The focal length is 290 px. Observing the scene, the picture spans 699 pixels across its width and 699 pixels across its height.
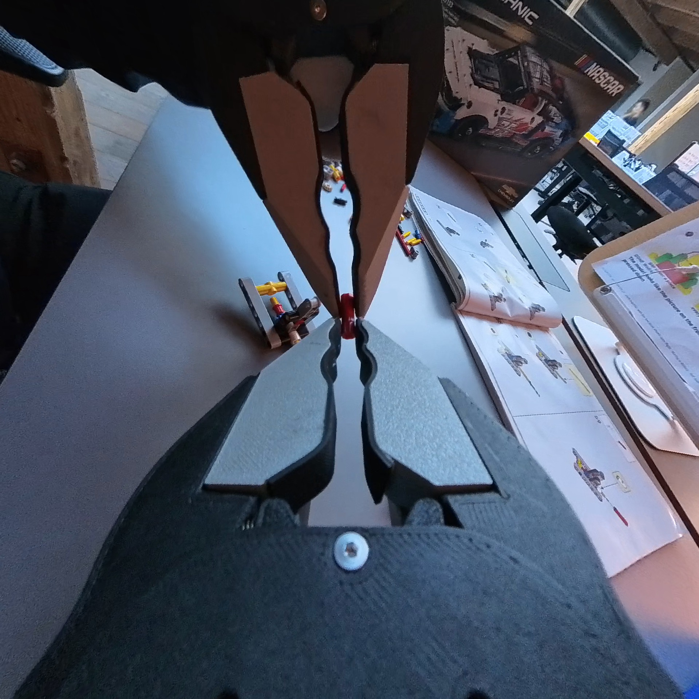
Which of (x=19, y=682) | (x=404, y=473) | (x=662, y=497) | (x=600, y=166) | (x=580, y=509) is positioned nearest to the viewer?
(x=404, y=473)

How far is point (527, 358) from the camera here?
351 millimetres

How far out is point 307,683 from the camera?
0.037m

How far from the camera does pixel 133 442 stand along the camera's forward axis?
146 millimetres

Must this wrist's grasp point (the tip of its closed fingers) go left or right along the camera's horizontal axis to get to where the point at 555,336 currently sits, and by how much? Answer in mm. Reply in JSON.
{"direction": "right", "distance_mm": 295}

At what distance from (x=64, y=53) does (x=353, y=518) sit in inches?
14.66

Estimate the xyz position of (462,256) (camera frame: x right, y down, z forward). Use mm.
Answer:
(152, -124, 393)

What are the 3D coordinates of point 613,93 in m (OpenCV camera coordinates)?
(0.480, -0.466, 0.533)

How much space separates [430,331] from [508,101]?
2.032 ft

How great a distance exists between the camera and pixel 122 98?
52.28 inches

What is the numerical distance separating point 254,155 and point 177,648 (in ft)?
0.465

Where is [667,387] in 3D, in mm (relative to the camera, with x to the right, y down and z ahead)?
(366, 43, 338)

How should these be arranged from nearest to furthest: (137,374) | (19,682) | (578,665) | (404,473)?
(578,665)
(404,473)
(19,682)
(137,374)

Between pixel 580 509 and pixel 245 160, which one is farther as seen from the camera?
pixel 580 509

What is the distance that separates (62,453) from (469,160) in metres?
0.845

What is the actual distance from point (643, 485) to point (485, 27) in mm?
789

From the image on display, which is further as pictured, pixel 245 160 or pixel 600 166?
pixel 600 166

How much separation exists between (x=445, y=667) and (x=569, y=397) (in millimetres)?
395

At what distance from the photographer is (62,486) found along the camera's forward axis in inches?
4.98

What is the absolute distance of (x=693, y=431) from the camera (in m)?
0.319

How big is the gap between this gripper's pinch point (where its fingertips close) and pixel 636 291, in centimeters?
45.1

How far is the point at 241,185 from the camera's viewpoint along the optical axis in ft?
0.956

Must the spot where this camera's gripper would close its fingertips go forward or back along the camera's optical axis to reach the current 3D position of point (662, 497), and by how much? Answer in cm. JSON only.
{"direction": "forward", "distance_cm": 16.5}

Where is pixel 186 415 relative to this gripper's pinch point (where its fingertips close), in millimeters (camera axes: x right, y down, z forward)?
(-90, 51, 10)

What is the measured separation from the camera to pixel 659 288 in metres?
0.377

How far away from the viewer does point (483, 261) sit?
414mm

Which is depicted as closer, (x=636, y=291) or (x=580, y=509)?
(x=580, y=509)
